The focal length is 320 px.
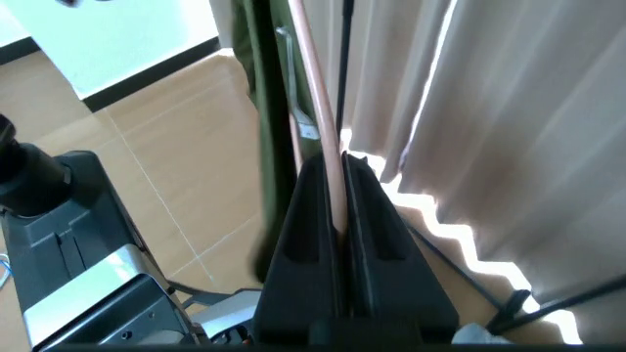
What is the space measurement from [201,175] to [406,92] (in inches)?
37.74

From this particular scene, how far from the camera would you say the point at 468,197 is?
0.98 meters

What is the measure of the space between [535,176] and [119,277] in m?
0.87

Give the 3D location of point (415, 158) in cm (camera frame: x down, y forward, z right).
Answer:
(-5.8, 108.2, 35.6)

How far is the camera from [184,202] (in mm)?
1373

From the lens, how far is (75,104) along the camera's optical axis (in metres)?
1.78

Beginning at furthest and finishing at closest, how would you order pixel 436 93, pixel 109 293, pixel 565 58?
pixel 436 93
pixel 565 58
pixel 109 293

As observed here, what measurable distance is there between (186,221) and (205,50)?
108.2cm

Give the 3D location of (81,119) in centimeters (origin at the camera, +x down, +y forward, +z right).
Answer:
(-30.4, 170.8, -124.1)

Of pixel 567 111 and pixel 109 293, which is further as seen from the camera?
pixel 567 111

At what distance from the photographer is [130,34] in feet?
5.27

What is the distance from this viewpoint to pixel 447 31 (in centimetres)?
71.1

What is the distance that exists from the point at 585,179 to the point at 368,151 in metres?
0.68

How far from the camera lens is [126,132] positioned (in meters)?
1.63

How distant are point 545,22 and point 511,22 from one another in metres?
0.06

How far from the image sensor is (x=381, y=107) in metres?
1.00

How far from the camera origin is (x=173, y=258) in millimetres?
1246

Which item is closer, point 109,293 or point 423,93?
point 109,293

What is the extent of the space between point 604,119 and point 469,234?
0.60 meters

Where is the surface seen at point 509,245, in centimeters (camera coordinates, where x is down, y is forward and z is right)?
(21.9, 98.0, 61.8)

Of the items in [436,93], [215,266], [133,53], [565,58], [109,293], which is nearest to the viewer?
[109,293]

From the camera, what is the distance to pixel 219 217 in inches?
51.75

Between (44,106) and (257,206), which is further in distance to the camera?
(44,106)
